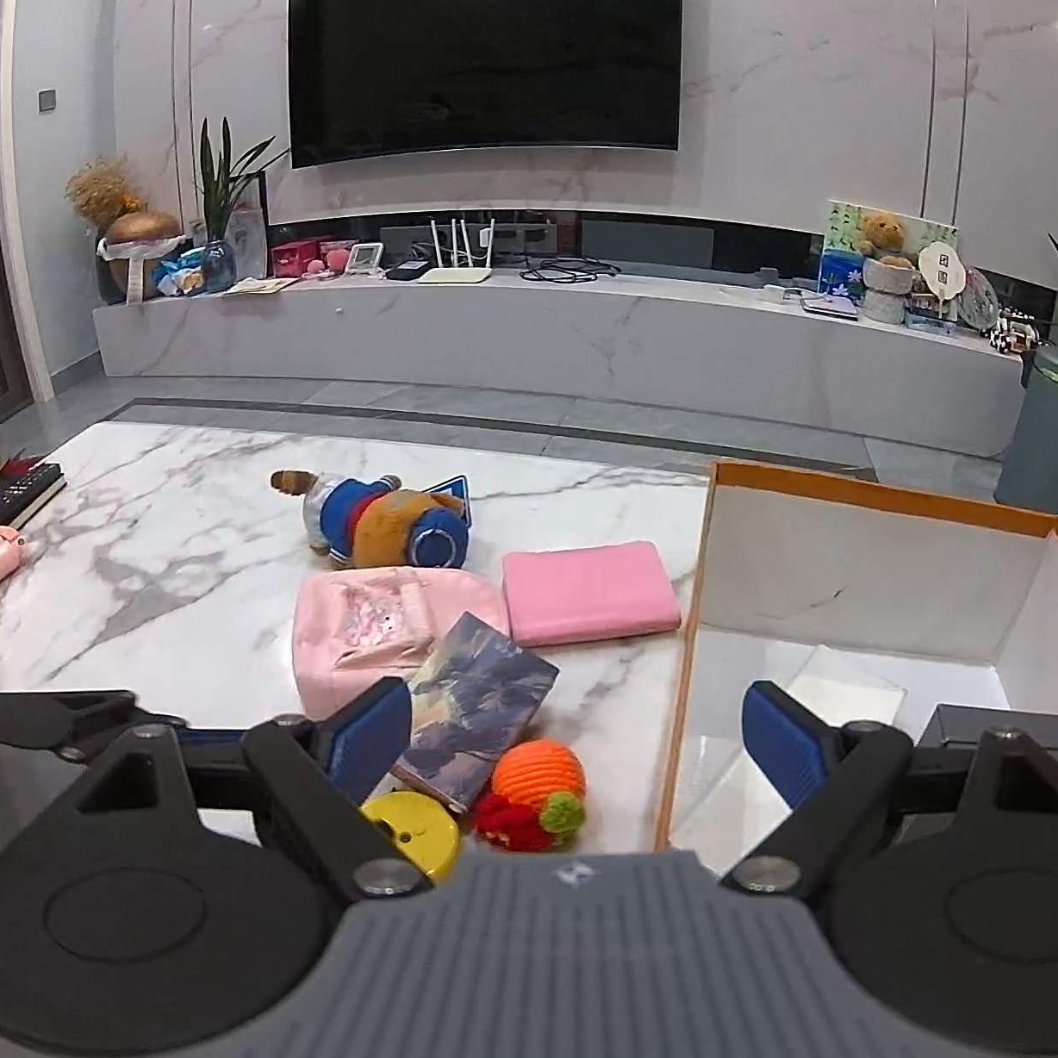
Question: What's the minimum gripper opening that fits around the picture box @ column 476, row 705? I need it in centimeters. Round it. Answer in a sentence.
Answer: A grasp on the picture box @ column 476, row 705 requires a jaw opening of about 6cm.

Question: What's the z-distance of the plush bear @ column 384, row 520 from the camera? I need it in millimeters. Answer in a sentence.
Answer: Seen from the camera, the plush bear @ column 384, row 520 lies at a depth of 402mm.

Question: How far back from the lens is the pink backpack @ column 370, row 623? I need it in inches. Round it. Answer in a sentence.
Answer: The pink backpack @ column 370, row 623 has a depth from the camera of 13in.

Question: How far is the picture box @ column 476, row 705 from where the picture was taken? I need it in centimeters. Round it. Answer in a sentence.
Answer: The range from the camera to the picture box @ column 476, row 705 is 29cm.

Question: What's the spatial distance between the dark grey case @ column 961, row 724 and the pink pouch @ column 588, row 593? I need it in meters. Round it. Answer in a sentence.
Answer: The distance of the dark grey case @ column 961, row 724 from the pink pouch @ column 588, row 593 is about 0.23m.

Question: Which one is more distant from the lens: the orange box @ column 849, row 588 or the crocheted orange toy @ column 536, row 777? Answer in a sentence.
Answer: Ranking the orange box @ column 849, row 588 and the crocheted orange toy @ column 536, row 777 by depth, the farther comes out as the orange box.

